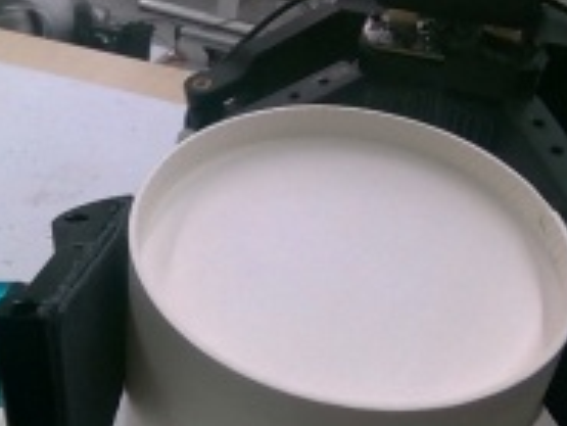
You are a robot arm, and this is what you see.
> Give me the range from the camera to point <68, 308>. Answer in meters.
0.071 meters from the camera.
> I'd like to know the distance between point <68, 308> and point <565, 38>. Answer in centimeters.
They're about 15.3 centimeters apart.
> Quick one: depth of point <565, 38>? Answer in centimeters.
The camera is 17.7 centimeters from point <565, 38>.
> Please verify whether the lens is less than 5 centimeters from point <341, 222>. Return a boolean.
False
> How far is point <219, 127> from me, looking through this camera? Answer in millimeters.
86 millimeters, roughly.
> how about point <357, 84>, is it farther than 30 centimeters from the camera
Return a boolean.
False
